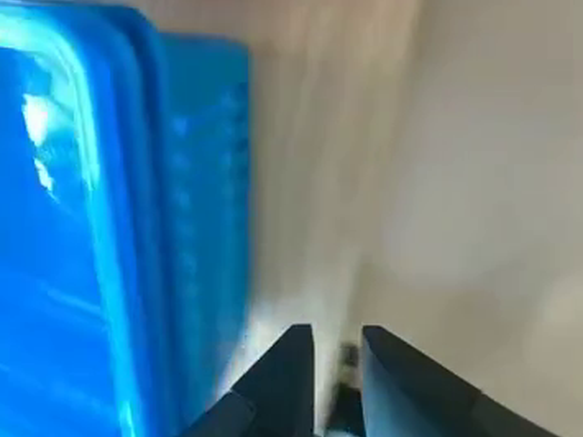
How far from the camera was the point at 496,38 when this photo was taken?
0.161 metres

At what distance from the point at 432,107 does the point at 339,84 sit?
3.2cm

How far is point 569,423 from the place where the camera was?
0.202 m

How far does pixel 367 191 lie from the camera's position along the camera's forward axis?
198 mm

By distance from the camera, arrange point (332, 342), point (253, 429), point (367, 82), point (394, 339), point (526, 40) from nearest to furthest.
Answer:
point (253, 429) → point (394, 339) → point (526, 40) → point (367, 82) → point (332, 342)

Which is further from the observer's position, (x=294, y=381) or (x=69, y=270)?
(x=69, y=270)

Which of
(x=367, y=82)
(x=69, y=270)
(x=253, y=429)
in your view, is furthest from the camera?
(x=69, y=270)

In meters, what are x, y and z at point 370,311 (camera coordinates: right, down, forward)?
(0.033, 0.039, 0.220)

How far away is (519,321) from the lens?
0.195m

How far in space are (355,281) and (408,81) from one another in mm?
81

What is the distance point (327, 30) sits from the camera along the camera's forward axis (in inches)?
7.01

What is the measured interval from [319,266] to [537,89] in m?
0.102

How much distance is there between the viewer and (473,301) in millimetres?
199

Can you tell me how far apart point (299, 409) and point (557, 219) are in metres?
0.139

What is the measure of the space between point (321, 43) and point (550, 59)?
0.071m

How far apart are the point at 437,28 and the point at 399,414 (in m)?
0.128

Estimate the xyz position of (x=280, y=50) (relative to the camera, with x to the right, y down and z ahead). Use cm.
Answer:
(-0.4, -5.7, 18.6)

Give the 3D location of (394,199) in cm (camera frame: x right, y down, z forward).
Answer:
(3.8, -0.7, 19.5)

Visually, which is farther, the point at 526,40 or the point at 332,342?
the point at 332,342

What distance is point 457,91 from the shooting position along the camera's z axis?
0.562 feet

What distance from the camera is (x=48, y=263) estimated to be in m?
0.274

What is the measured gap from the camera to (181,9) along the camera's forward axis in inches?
7.67

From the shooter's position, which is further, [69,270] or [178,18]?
[69,270]
